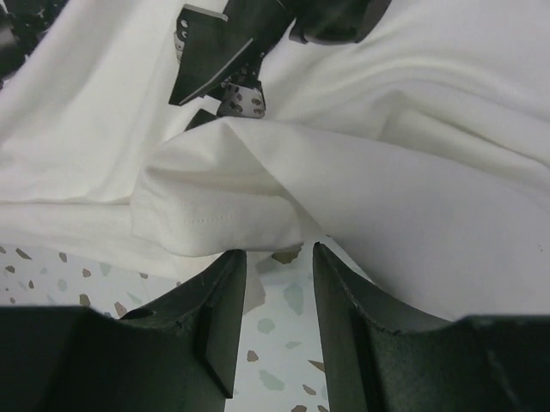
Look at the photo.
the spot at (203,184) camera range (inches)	5
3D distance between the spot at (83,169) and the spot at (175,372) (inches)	8
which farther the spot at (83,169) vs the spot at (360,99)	spot at (83,169)
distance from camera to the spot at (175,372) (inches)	2
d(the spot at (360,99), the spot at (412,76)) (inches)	1
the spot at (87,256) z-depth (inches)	10
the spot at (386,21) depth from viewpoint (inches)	5
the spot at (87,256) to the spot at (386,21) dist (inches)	10
